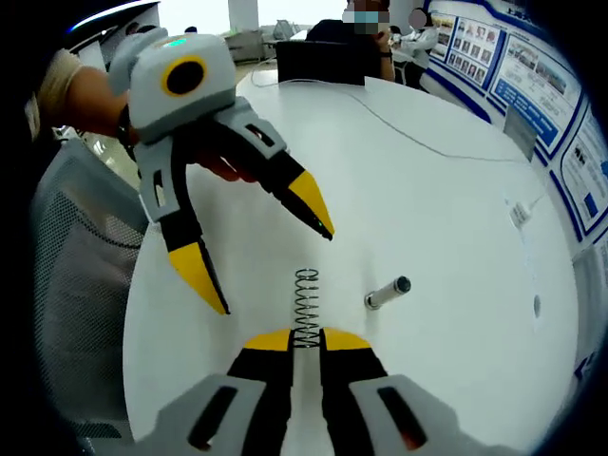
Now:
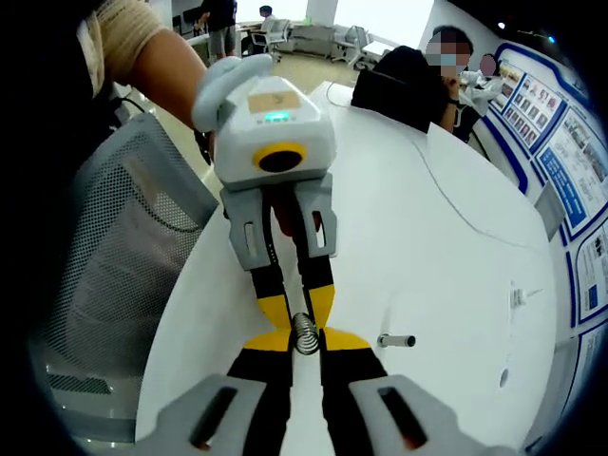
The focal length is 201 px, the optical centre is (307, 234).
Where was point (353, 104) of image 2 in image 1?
[280, 80]
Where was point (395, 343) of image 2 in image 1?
[385, 296]
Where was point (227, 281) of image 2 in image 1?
[172, 279]
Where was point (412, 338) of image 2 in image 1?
[404, 280]
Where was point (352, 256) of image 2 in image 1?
hidden
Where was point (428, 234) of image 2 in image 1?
[391, 169]
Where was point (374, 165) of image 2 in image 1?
[310, 122]
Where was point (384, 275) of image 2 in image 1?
[348, 223]
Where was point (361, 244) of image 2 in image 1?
hidden
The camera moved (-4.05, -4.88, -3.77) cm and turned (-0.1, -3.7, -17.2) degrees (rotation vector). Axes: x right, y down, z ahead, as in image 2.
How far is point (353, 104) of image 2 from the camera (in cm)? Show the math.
Same point in image 1: (280, 80)
Lens distortion: too large to triangulate
Depth by eye ≈ 42.4 cm
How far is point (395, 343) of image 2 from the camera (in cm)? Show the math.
Same point in image 1: (385, 296)
Lens distortion: too large to triangulate
Depth by eye ≈ 16.6 cm
